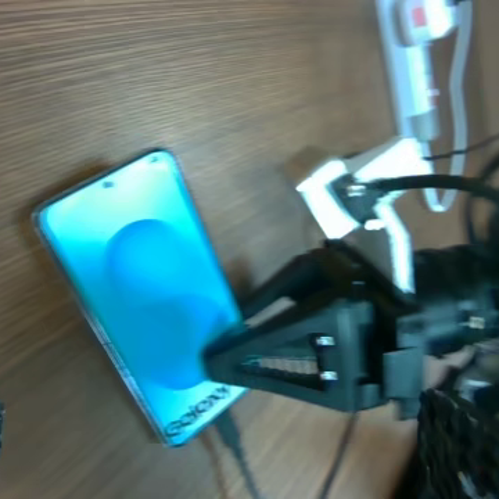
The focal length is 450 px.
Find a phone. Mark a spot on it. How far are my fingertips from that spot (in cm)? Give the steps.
Where the fingertips would meet: pixel (213, 410), depth: about 9.5 cm
Phone: pixel (121, 229), depth: about 20.1 cm
Ahead = object depth - fingertip depth = 20.1 - 9.5 = 10.6 cm
Right of the fingertips: about -4.2 cm
Down from the fingertips: about -4.4 cm
Distance = sqrt(ahead^2 + right^2 + down^2) = sqrt(10.6^2 + (-4.2)^2 + (-4.4)^2) = 12.2 cm
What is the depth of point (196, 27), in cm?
26.2
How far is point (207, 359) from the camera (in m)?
0.228
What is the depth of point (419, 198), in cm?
52.2
